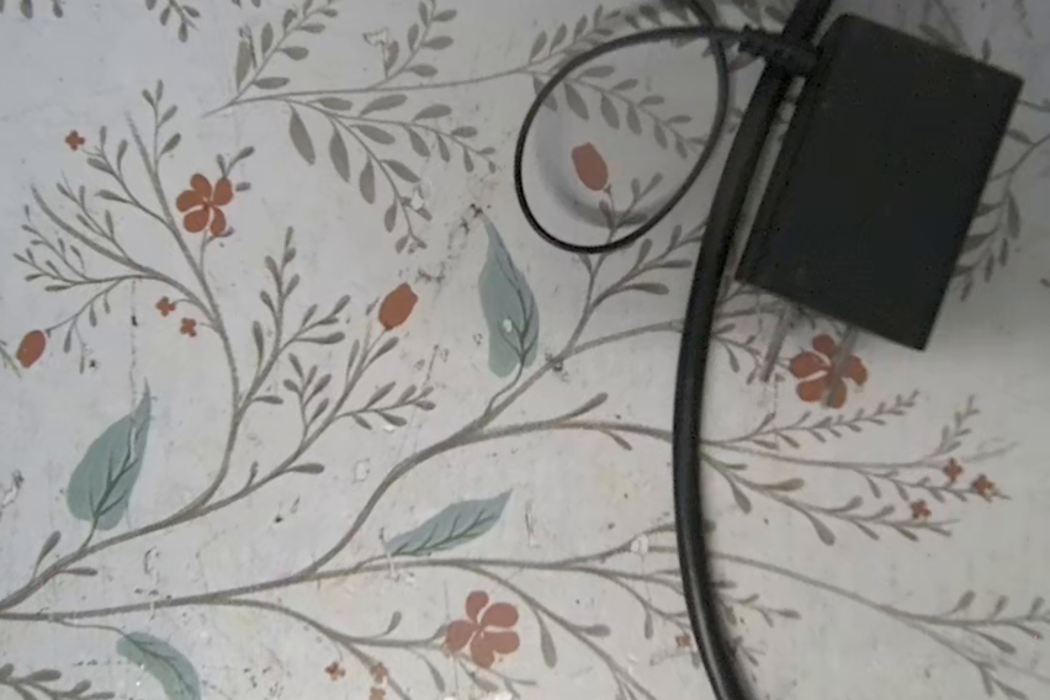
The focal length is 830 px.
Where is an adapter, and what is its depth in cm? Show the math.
Position in the image: (902, 111)
Endpoints: (782, 143), (973, 214)
Size in the image = sqrt((973 - 782)^2 + (214 - 143)^2) = 204 px
Real size ≈ 3.6 cm
Distance = focal length * real size / size in the image = 830 * 3.6 / 204 = 14.6 cm
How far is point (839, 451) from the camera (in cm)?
17.5
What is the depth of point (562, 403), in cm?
17.9
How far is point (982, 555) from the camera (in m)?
0.173
